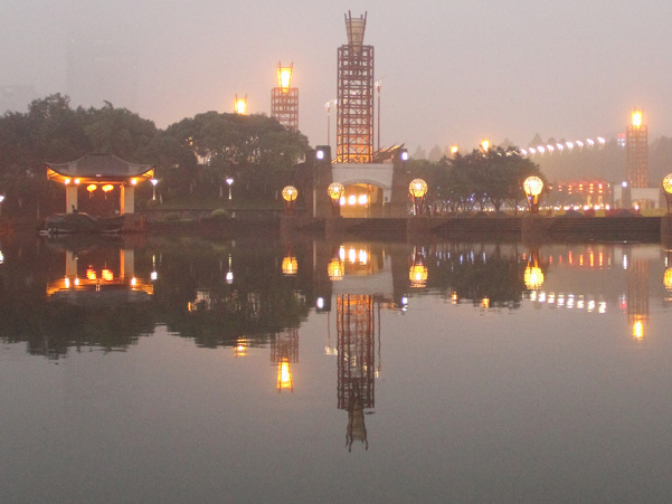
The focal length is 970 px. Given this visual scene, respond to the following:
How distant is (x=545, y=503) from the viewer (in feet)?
19.2

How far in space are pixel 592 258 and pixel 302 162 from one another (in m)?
40.8

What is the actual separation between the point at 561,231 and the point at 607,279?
1970cm

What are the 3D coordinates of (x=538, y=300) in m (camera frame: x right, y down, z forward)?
(3.38, 0.82, 16.06)

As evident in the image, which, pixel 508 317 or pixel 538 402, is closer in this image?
pixel 538 402

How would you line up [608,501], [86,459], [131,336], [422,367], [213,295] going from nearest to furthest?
[608,501] → [86,459] → [422,367] → [131,336] → [213,295]

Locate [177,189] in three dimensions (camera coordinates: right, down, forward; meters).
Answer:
(-10.37, -4.21, 66.06)

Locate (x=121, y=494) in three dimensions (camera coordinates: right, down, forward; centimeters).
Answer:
(-129, 148, 631)

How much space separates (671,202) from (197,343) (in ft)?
102

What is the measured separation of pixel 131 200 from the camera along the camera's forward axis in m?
50.5

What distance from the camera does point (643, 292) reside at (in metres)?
17.1

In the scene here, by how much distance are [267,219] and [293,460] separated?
51612 mm

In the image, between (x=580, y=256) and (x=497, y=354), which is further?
(x=580, y=256)

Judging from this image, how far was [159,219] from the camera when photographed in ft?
184

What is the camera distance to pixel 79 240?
134 ft

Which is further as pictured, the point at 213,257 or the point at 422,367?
the point at 213,257

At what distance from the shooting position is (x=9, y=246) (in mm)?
35702

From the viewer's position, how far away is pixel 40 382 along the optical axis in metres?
9.72

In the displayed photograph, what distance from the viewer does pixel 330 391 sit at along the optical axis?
8.95 metres

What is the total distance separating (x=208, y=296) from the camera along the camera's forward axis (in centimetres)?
1742

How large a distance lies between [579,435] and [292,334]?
5701 millimetres

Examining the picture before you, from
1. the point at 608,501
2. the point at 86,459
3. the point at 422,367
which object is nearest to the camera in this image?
the point at 608,501

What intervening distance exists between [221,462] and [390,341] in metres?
5.14
